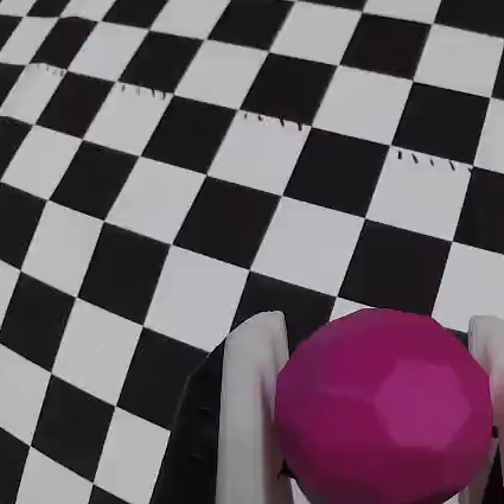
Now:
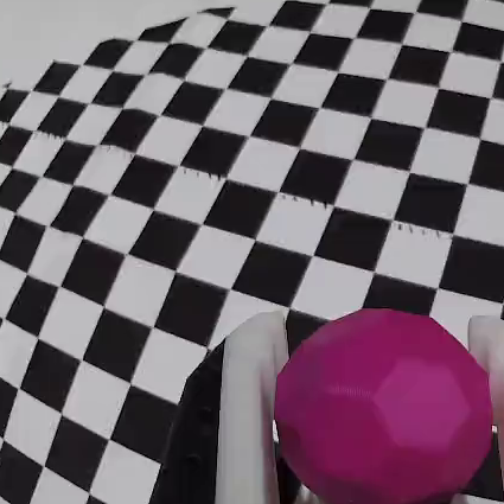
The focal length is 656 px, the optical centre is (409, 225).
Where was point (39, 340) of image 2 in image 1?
out of view
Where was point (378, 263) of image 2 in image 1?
[370, 206]
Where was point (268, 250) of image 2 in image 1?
[223, 189]
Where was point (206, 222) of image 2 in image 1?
[146, 153]
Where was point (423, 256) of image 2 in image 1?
[432, 198]
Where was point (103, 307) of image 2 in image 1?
[20, 271]
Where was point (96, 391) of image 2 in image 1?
[14, 384]
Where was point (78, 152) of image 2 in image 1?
[6, 75]
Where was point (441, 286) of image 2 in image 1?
[457, 239]
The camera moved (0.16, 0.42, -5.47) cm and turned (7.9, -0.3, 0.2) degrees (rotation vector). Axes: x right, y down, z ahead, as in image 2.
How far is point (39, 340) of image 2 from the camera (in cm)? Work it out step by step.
Same point in image 1: out of view, so can't triangulate
Depth by eye ≈ 18.0 cm
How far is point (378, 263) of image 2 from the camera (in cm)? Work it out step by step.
Same point in image 1: (370, 206)
Lens distortion: small
With the camera's turn undone = (370, 206) rotated by (-7.9, 0.3, -0.2) degrees = (373, 297)
Parallax in y = 297 − 263 = 34 px
Pixels from centre = 297 − 225 = 72 px
Depth = (focal length × move down − pixels from centre × move ahead) / parallax = (656 × 0.42 − 72 × (-5.47)) / 34 = (275.52 − (-393.84)) / 34 = 669.36 / 34 = 19.7 cm
